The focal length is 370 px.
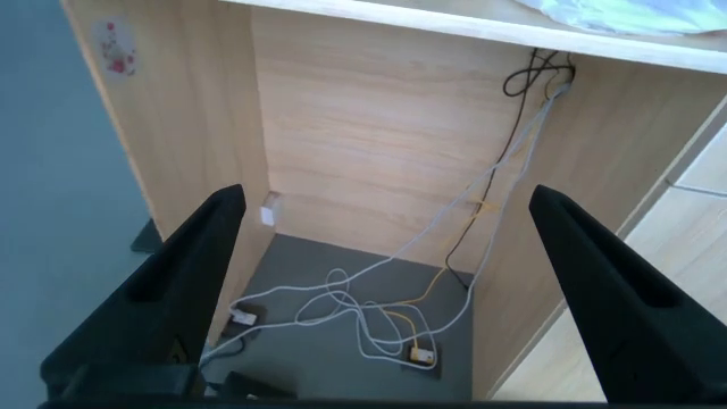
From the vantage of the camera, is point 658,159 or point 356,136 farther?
point 356,136

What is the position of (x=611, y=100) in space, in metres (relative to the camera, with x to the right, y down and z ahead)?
(0.414, -0.182, 0.631)

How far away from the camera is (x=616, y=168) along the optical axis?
1.892ft

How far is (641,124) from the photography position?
53.9 centimetres

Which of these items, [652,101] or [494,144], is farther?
[494,144]

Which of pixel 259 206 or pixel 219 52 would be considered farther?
pixel 259 206

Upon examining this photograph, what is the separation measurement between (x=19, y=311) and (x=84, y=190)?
557 millimetres

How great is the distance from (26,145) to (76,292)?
3.101 feet

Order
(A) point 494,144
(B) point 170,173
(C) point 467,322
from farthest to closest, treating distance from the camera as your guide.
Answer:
(C) point 467,322 > (A) point 494,144 > (B) point 170,173

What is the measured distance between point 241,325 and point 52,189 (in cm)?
107.5

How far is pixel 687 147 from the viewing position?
444 mm

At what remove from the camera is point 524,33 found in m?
0.36

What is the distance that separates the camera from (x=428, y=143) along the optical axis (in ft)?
3.38

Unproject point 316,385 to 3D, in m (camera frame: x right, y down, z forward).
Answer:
(-0.135, 0.493, 1.048)

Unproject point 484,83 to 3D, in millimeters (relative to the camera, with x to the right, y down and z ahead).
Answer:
(284, -297, 893)

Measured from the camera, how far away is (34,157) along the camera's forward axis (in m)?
1.66

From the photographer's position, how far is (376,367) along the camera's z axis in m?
1.09

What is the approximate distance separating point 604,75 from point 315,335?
3.191ft

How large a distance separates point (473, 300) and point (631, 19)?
1008mm

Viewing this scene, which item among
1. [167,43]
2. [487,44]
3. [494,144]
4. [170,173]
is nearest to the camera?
[167,43]

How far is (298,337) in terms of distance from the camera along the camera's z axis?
1.14 metres

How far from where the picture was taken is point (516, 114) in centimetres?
92.4

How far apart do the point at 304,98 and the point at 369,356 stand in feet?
2.49
